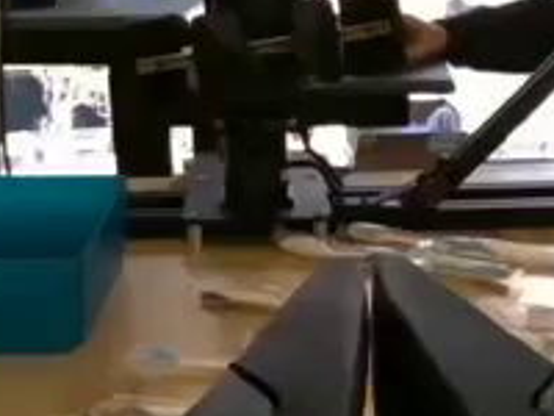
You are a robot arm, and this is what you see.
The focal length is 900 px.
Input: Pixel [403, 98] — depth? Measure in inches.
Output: Close to 43.8 in.
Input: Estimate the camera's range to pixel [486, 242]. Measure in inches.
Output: Estimated at 29.5 in.
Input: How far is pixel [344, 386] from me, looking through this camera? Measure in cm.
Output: Depth: 7.3 cm.
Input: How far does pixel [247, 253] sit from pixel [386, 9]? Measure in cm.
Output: Straight line: 23.6 cm.
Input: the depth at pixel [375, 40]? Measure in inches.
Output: 25.0 in, roughly.
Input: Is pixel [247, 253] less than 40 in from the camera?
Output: yes
